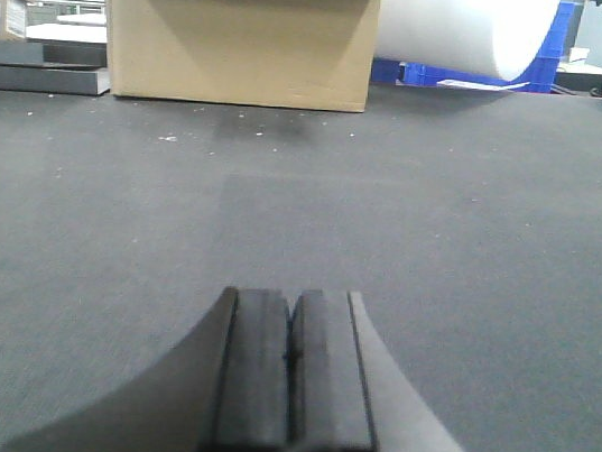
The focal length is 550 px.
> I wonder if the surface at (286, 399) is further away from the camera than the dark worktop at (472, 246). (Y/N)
N
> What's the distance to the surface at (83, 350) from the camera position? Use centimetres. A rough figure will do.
32 cm
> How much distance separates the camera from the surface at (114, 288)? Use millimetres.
381 mm
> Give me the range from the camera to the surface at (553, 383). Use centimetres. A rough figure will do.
33 cm
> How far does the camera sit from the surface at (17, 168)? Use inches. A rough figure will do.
22 in
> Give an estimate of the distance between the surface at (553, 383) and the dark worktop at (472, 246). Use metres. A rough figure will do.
0.18 m
